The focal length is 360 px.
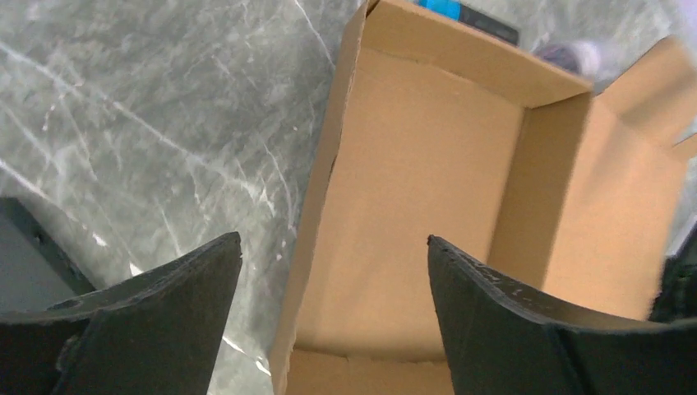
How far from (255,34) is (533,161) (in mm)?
247

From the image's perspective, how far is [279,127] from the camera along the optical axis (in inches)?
10.43

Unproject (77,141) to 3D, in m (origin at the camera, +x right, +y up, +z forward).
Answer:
(-0.170, 0.037, 0.221)

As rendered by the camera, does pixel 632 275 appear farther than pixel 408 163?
Yes

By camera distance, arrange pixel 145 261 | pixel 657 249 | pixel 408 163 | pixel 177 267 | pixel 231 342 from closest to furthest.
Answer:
pixel 177 267 < pixel 145 261 < pixel 231 342 < pixel 408 163 < pixel 657 249

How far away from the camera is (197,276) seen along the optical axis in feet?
0.344

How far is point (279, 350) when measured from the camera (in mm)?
232

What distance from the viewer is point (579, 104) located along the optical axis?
0.274 metres

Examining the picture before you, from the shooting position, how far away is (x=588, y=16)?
1.225ft

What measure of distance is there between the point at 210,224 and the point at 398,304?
6.63 inches

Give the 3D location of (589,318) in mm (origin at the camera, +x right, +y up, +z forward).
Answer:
(45, -22, 65)

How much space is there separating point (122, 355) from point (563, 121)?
0.321 metres

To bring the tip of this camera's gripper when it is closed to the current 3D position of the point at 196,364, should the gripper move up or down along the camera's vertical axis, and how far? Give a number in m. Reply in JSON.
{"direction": "down", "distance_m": 0.031}

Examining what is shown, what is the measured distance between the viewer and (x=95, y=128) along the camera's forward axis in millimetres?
224

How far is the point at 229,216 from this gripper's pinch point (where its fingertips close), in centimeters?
13.2

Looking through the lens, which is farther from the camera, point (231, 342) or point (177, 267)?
point (231, 342)

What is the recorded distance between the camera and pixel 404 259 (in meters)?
0.307

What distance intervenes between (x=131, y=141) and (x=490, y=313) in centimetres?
23.9

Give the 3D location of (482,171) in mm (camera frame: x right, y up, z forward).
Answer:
(121, 25, 318)

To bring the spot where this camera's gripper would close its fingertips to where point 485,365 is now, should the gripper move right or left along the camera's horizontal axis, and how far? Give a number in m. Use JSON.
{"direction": "right", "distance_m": 0.039}

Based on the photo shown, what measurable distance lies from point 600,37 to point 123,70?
456mm

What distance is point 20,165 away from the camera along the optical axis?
21.1cm

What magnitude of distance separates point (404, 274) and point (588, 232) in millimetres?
159

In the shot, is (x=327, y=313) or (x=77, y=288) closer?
(x=77, y=288)

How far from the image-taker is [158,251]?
0.786 ft

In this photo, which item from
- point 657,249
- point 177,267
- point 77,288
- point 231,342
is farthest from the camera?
point 657,249

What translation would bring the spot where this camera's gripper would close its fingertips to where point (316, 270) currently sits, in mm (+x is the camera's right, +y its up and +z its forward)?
(-19, -38, 129)
